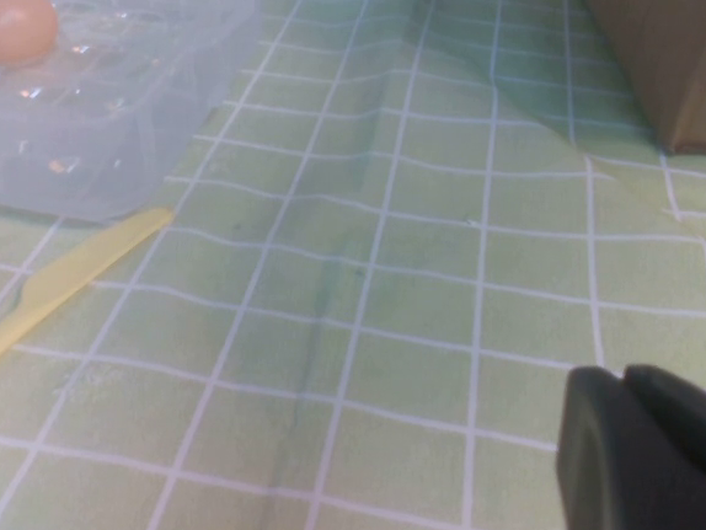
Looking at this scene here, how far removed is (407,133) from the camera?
1.312ft

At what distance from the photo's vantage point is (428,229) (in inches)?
13.42

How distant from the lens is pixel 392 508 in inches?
9.11

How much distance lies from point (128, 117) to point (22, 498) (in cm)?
15.8

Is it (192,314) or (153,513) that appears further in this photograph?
(192,314)

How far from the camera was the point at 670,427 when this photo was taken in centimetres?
9.0

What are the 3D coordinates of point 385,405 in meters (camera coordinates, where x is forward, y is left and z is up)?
(0.264, -0.012, -0.050)

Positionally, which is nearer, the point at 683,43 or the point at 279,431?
the point at 279,431

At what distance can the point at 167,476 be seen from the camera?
0.779 ft

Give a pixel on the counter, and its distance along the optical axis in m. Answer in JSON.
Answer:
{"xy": [356, 284], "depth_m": 0.311}

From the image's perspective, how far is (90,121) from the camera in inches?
11.63

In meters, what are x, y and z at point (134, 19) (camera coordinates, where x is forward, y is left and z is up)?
(0.481, 0.140, 0.159)

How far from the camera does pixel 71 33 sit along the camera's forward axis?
460mm

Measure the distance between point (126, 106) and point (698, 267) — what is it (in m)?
0.252

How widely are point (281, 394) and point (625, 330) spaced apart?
0.446 ft

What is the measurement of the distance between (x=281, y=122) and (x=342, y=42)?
104 mm

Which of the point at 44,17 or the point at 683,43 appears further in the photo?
the point at 44,17

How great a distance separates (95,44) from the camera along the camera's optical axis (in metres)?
0.452
